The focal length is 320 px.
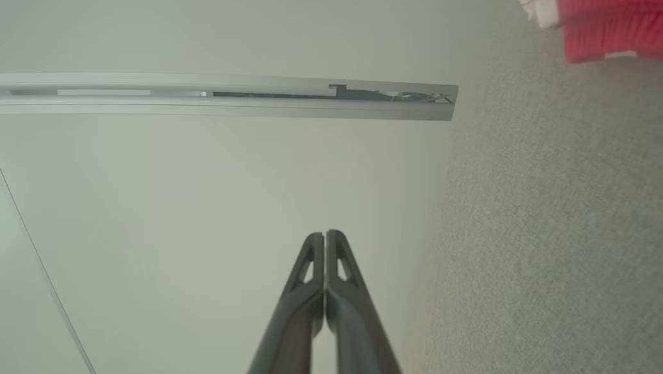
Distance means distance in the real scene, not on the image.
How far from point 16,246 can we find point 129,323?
0.32m

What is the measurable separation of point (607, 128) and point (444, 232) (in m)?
0.23

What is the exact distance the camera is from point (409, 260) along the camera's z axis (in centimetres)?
79.9

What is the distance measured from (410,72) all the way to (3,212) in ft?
3.05

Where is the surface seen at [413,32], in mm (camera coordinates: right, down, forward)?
(152, -287, 614)

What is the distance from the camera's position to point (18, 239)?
2.231 ft

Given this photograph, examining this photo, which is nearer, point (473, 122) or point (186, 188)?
point (473, 122)

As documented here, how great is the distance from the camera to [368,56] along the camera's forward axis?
0.63 m

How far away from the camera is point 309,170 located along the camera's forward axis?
703mm

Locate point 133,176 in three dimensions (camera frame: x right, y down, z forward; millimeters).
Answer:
(-424, -23, 661)

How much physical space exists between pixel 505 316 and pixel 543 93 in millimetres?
164

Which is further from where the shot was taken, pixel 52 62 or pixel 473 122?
pixel 52 62

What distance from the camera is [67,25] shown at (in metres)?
0.56

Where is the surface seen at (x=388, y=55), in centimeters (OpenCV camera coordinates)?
(10.8, -25.2, 62.9)

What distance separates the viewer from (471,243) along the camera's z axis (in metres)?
0.30

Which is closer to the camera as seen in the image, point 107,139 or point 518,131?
point 518,131

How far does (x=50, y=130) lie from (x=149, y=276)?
38.1 centimetres

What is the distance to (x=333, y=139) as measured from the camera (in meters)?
0.68

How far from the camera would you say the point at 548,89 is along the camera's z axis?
211 mm

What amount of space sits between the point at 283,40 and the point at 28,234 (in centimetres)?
72.3

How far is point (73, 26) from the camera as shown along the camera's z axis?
561 mm

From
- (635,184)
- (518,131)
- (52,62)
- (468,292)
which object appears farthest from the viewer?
(52,62)

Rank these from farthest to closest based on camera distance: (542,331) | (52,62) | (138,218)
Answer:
(138,218) > (52,62) > (542,331)
